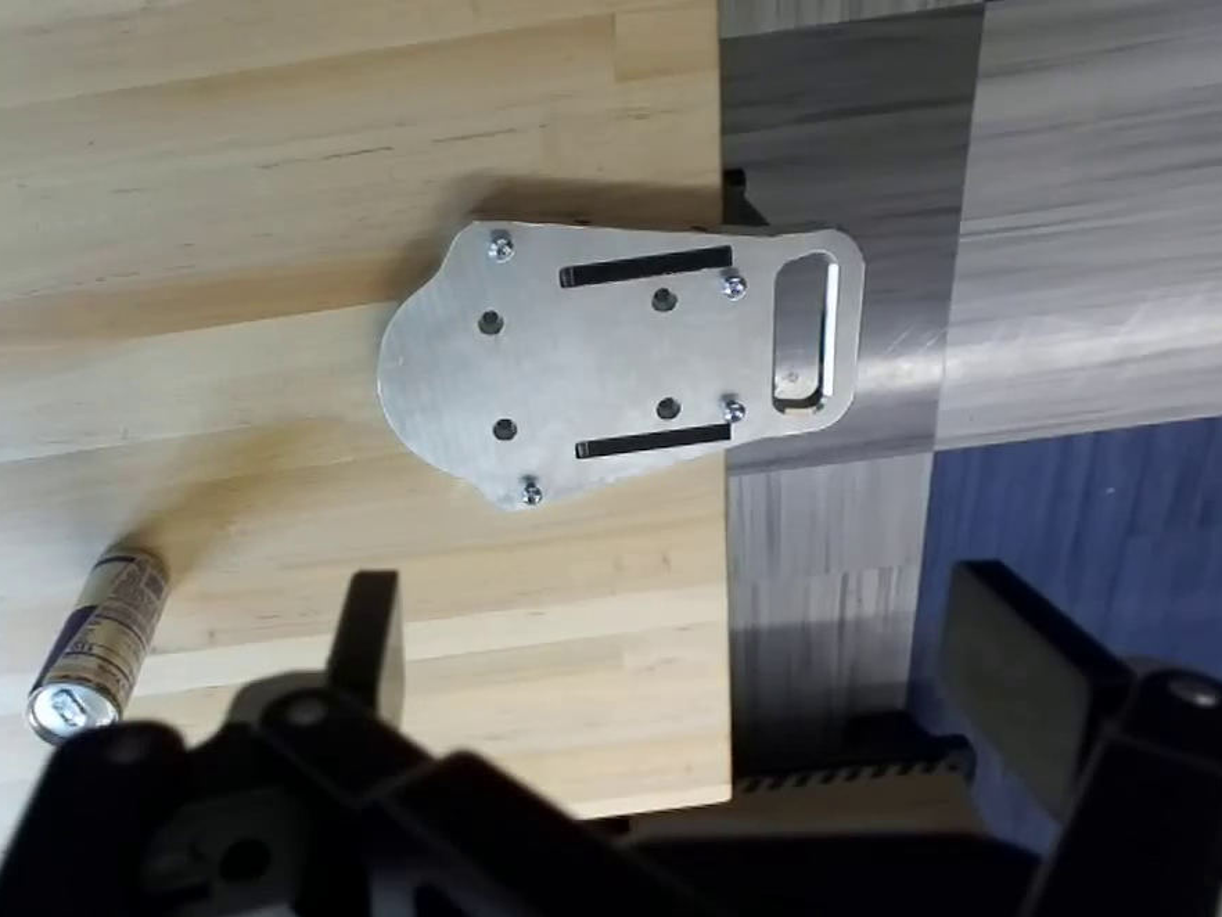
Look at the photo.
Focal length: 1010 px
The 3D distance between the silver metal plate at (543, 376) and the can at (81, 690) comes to 317 millimeters.
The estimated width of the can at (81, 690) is 51 millimeters.
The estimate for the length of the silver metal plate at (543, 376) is 285 millimeters.
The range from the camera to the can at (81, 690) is 562 millimeters.
